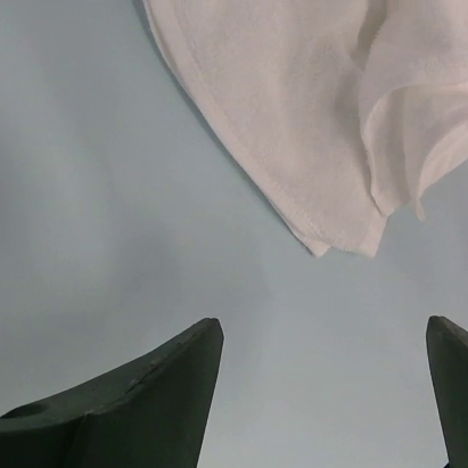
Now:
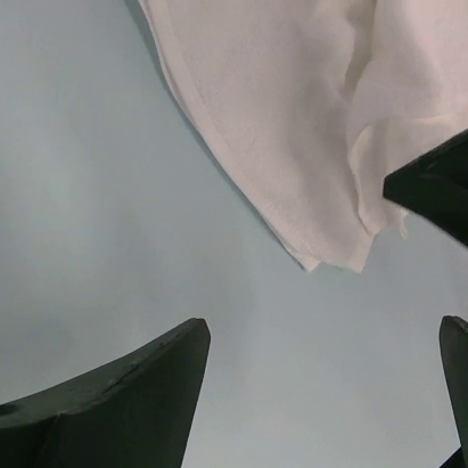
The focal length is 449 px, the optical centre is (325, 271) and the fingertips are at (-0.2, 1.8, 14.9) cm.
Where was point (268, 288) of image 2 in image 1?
[275, 277]
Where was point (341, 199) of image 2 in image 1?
[352, 177]
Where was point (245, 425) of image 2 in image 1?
[256, 423]
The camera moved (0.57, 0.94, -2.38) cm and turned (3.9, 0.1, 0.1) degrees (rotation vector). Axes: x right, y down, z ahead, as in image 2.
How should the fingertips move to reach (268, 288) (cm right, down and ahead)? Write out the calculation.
In image 1: (275, 277)
Lens distortion: small
Without the rotation = (275, 277) rotated by (-3.9, -0.1, -0.1) degrees = (274, 308)
Parallax in y = 308 - 288 = 20 px
Pixels from centre = 308 - 271 = 37 px
Depth = (focal length * move down - pixels from centre * move ahead) / parallax = (449 * 0.94 - 37 * (-2.38)) / 20 = (422.06 - (-88.06)) / 20 = 510.12 / 20 = 25.5 cm
Right of the camera = (x - centre x) * depth / focal length = (268 - 325) * 25.5 / 449 = -3.2 cm
Down from the camera = (y - centre y) * depth / focal length = (288 - 271) * 25.5 / 449 = 1.0 cm
Offset = (right, down, depth) - fingertips = (-3.2, 1.0, 25.5) - (-0.2, 1.8, 14.9) = (-3.0, -0.8, 10.6) cm
Between the fingers? no
